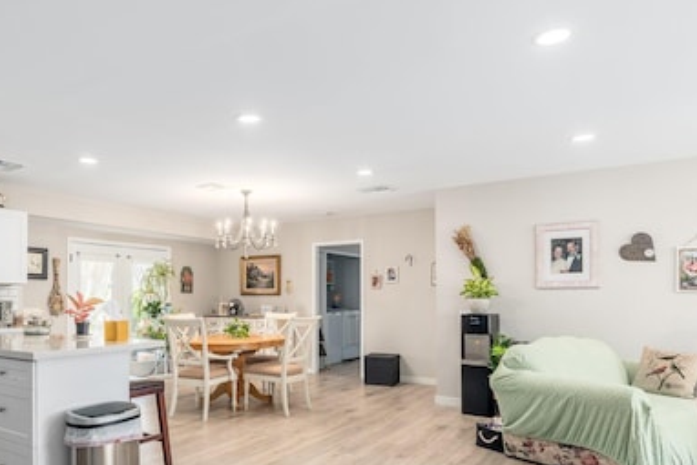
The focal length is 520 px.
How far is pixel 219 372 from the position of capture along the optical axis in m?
4.99

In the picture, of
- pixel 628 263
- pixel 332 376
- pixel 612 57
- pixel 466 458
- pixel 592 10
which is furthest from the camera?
pixel 332 376

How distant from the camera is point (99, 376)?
2767 millimetres

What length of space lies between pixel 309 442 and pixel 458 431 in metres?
1.40

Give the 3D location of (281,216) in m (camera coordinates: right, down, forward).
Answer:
(-1.01, -0.22, 7.69)

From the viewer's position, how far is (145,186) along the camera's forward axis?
5.42 m

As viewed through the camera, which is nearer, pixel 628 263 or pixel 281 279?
pixel 628 263

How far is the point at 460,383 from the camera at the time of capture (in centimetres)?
559

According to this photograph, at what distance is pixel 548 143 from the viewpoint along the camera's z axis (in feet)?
14.7

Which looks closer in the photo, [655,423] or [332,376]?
[655,423]

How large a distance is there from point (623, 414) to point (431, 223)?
4.14 metres

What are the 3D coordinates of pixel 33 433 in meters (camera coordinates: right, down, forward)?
(-1.60, 1.02, 2.36)

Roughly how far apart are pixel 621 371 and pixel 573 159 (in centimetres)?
185

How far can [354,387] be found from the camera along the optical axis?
268 inches

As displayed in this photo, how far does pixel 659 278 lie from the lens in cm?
513

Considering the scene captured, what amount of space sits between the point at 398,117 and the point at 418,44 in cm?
101

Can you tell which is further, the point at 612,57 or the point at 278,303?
the point at 278,303

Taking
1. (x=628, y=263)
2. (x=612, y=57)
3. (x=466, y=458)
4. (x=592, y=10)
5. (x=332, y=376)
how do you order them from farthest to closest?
(x=332, y=376), (x=628, y=263), (x=466, y=458), (x=612, y=57), (x=592, y=10)

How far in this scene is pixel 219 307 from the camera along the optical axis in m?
8.33

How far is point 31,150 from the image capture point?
404 cm

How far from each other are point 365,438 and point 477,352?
5.13ft

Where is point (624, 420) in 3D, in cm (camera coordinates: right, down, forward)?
(166, 117, 339)

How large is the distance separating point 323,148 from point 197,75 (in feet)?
5.29
